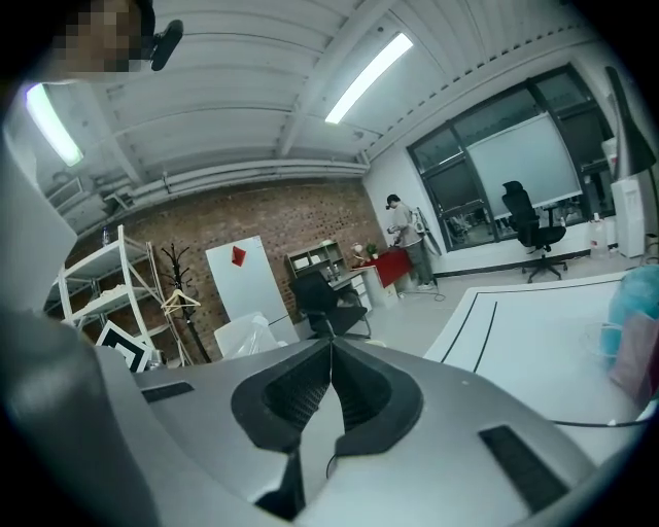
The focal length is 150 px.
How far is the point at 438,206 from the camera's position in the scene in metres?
2.421

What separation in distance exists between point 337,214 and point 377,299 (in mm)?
1588

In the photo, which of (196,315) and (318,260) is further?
(318,260)

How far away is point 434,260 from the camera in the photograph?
8.589ft

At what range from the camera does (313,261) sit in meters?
2.216

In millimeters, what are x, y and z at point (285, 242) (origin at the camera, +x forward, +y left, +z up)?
(2154, 631, 309)

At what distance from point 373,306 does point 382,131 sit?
10.134ft

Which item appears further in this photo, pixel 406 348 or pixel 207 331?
pixel 207 331

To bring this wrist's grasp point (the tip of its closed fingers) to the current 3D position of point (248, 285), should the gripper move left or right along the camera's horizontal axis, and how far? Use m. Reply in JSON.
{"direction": "left", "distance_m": 0.721}

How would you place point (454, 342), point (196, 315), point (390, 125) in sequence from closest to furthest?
point (454, 342) < point (196, 315) < point (390, 125)

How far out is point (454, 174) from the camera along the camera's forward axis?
2001 millimetres

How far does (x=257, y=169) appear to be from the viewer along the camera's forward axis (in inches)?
69.59

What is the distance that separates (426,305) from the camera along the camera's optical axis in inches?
73.97

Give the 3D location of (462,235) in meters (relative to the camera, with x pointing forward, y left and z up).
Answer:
(2.238, -2.335, 0.511)

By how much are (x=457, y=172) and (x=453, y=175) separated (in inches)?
3.51

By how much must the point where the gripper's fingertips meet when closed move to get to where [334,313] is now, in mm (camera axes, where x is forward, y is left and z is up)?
(1633, -53, -513)

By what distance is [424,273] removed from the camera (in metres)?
2.275

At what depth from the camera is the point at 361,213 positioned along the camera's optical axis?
301.9 cm

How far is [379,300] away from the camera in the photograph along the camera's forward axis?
2.285 m

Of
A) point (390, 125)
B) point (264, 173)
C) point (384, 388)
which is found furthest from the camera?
point (390, 125)

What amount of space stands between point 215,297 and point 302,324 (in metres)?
1.174

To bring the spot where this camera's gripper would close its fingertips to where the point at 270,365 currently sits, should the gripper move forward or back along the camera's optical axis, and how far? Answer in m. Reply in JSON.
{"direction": "back", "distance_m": 0.031}

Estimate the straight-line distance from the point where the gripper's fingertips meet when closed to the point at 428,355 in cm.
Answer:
35.3

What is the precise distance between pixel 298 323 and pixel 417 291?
1.973 m

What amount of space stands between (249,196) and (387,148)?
8.600 ft

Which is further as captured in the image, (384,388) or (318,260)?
(318,260)

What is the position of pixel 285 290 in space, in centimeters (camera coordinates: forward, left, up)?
(205.9, 60.4, -36.3)
